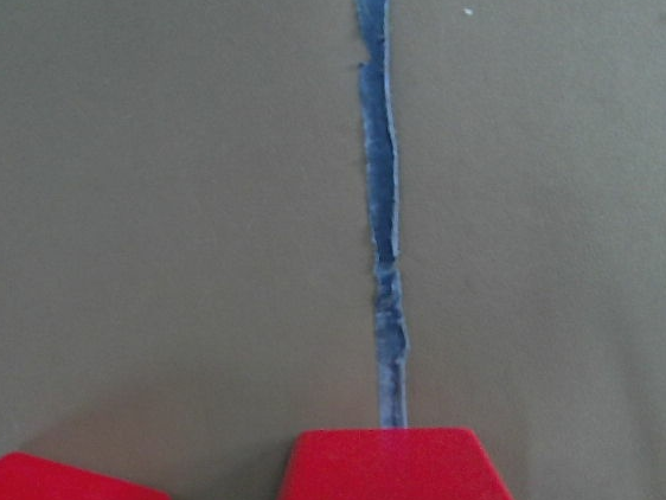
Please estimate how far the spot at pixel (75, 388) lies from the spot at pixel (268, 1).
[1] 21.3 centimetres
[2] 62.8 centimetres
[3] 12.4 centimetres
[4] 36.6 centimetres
[3] 12.4 centimetres
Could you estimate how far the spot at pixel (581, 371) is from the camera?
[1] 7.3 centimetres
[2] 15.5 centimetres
[2] 15.5 centimetres
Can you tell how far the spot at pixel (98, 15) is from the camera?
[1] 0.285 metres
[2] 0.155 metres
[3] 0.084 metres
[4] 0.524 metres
[2] 0.155 metres
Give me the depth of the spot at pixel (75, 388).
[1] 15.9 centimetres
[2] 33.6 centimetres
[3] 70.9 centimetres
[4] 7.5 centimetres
[1] 15.9 centimetres
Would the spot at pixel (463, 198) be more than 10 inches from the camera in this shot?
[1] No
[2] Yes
[1] No
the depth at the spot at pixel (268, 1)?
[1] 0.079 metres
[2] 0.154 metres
[2] 0.154 metres
